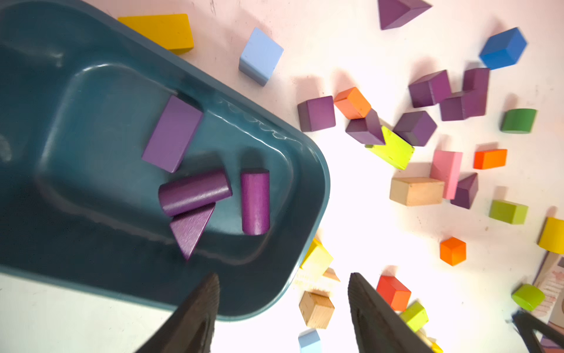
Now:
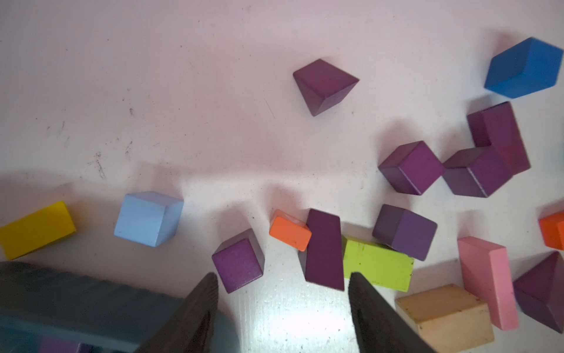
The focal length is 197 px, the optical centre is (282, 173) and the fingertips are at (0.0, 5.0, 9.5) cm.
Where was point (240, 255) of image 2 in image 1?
[325, 106]
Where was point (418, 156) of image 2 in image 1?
[441, 78]
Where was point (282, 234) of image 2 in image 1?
[354, 101]
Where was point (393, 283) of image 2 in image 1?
[399, 161]
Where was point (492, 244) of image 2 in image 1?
[455, 152]
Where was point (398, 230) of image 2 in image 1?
[417, 123]
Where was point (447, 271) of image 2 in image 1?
[422, 169]
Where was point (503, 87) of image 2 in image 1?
[490, 57]
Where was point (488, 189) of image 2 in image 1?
[466, 114]
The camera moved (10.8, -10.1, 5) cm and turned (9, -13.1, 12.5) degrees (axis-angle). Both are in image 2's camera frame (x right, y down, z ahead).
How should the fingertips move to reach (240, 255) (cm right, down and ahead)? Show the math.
Match in image 1: (325, 106)
Lens distortion: small, but non-square pixels can throw off triangulation
Estimated depth ≈ 14.4 cm
Right of the camera ≈ -3.1 cm
Down from the camera ≈ 5.6 cm
Offset = (right, down, depth) − fingertips = (-3.1, 5.6, 14.4) − (0.0, 5.0, 9.5) = (-3.1, 0.6, 4.9) cm
Between the fingers? no
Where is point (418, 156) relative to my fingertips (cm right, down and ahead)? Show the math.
Match in image 1: (441, 78)
Lens distortion: small, but non-square pixels can throw off triangulation
Estimated depth ≈ 15.2 cm
Right of the camera = (x − centre x) × depth ÷ focal length = (418 − 282) × 15.2 ÷ 197 = 10.5 cm
Down from the camera = (y − centre y) × depth ÷ focal length = (156 − 173) × 15.2 ÷ 197 = -1.3 cm
Offset = (right, down, depth) − fingertips = (10.5, -1.3, 15.2) − (0.0, 5.0, 9.5) = (10.5, -6.3, 5.7) cm
Between the fingers? no
